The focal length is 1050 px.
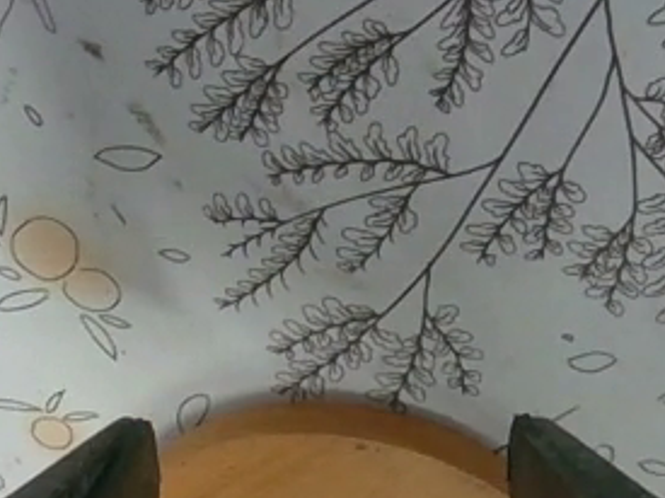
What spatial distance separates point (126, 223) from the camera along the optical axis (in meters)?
0.162

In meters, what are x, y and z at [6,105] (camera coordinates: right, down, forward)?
(-0.047, -0.021, 0.154)

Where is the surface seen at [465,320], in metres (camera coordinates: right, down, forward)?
(0.020, 0.011, 0.160)

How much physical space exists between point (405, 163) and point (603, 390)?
0.163 ft

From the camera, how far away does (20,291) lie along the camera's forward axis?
17.4 cm

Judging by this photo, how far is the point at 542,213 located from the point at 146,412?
0.080m

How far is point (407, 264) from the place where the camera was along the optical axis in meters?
0.157

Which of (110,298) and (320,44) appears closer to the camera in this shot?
(320,44)

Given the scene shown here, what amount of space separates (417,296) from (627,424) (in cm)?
4.1

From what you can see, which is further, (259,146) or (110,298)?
(110,298)

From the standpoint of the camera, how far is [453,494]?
6.79 inches

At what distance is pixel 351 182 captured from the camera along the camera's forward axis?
15.0cm

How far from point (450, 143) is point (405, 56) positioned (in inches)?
0.55

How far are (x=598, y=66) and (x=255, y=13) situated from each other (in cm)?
4.5

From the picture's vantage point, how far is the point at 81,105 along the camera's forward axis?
0.497ft

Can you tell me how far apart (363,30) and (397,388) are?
61 millimetres

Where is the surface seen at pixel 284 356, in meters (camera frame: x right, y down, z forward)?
(-0.008, 0.018, 0.171)

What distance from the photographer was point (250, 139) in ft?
0.490

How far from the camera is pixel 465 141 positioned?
0.471 ft

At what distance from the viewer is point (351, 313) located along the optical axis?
0.163 meters
